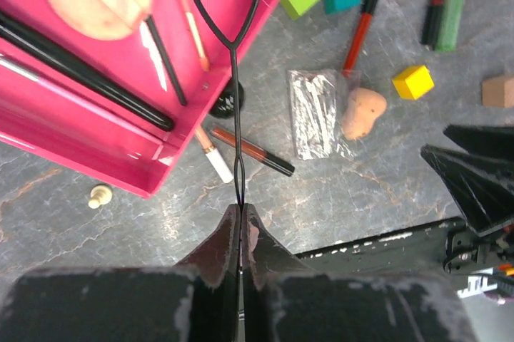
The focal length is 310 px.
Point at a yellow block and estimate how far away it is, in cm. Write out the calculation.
Location: (413, 83)
Edges: (405, 70), (422, 95)
Apparent size = √((422 - 405)² + (95 - 70)²) = 30 px
Physical size ≈ 3.2 cm
Distance from the camera = focal length × physical size / apparent size = 310 × 3.2 / 30 = 33.1 cm
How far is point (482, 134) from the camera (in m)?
0.240
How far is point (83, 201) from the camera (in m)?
0.335
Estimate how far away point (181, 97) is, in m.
0.218
